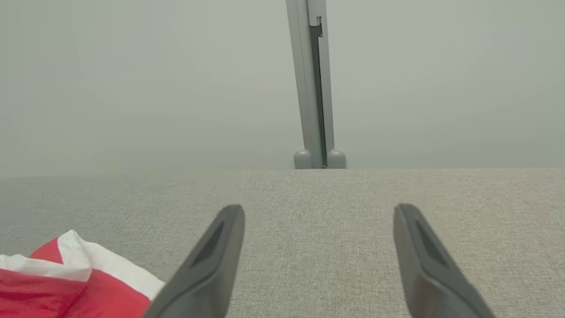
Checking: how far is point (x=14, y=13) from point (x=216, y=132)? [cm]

46.1 centimetres

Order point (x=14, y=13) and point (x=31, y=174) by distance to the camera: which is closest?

point (x=14, y=13)

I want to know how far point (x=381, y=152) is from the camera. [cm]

77.0 centimetres

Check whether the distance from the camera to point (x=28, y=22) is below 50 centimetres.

no

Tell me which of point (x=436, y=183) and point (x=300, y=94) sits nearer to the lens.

point (x=436, y=183)

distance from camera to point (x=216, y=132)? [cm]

83.4 centimetres

